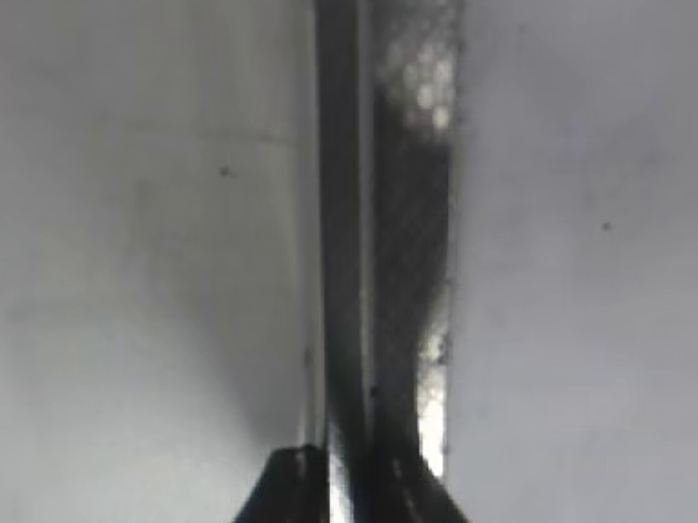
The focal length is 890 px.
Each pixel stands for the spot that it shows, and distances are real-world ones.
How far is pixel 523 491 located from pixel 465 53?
6.2 cm

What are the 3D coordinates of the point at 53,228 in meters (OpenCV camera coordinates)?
(-0.036, -0.004, 0.108)

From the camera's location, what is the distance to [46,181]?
4.16 inches

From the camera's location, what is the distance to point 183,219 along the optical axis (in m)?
0.109

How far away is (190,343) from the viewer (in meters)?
0.116

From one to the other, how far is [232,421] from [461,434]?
0.031 meters

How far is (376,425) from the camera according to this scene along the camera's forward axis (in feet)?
0.388

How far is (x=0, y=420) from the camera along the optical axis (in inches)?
4.68

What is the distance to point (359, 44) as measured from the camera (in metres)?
0.100

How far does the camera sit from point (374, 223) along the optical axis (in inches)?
4.27

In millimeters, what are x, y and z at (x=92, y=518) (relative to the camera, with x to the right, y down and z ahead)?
(-37, 37, 127)

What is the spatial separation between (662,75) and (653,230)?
0.062 feet

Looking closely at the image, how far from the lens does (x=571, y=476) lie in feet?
0.412

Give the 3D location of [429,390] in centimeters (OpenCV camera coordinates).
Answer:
(1.0, 1.7, 11.7)

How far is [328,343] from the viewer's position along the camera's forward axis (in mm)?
115

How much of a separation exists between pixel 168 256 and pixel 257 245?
1.1 cm

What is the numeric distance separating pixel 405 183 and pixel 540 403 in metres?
0.037
